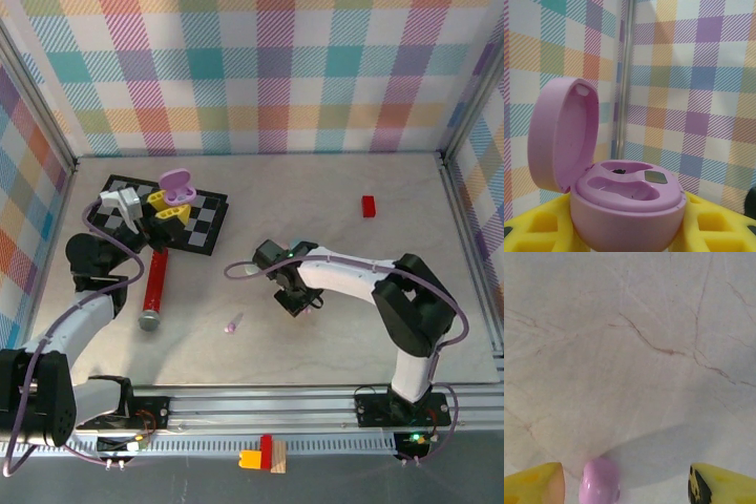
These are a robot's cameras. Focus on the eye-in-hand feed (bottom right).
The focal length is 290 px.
The gripper, to aim squarely at the pink earbud at x=599, y=486, must move in the image down.
The arm's lateral step to align the jaws with the pink earbud at x=599, y=486 is 1.0 cm left.
Measured along the approach axis, the fingertips are short of the pink earbud at x=599, y=486 by 0.8 cm.
